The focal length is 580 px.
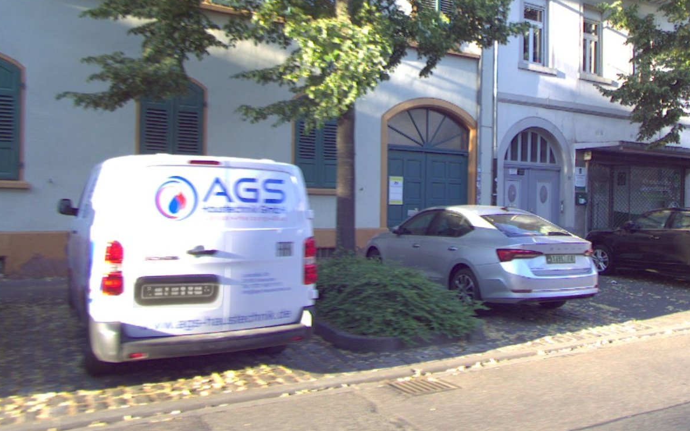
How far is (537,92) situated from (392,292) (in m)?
11.4

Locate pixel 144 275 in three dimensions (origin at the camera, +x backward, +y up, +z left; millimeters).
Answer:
(-4490, -434, 1509)

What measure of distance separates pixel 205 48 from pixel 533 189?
34.8 feet

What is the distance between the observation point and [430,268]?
7.37 metres

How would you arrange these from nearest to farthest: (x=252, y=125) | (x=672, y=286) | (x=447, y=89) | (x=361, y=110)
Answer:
(x=672, y=286)
(x=252, y=125)
(x=361, y=110)
(x=447, y=89)

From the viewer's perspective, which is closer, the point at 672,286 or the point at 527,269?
the point at 527,269

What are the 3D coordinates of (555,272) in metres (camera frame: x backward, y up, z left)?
(-7.21, -0.69, -2.68)

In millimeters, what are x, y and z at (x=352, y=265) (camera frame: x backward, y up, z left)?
(-7219, -603, -101)

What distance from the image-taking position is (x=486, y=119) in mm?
15109

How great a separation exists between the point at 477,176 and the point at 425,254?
6.88 meters

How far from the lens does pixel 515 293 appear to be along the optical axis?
23.4 ft

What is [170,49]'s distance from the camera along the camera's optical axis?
8.46 m

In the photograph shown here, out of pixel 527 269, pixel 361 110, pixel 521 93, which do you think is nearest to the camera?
pixel 527 269

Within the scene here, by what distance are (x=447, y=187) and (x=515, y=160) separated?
244 centimetres

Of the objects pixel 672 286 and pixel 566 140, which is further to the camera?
pixel 566 140

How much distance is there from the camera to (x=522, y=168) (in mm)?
16120

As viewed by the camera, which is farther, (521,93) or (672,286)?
(521,93)

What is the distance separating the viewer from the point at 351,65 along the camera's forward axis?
6909 millimetres

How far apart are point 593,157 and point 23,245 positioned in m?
15.6

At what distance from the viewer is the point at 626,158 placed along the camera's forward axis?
17828mm

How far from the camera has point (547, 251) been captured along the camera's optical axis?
7.26 m

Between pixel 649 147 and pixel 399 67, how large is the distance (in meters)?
8.06

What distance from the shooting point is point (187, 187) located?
466cm
